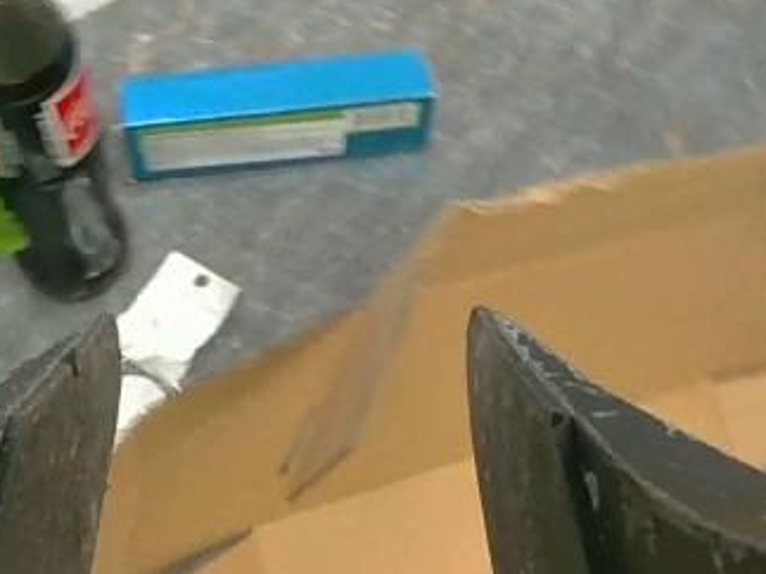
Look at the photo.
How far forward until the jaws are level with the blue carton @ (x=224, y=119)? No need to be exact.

around 31 centimetres

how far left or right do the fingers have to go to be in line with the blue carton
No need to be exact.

4 centimetres left

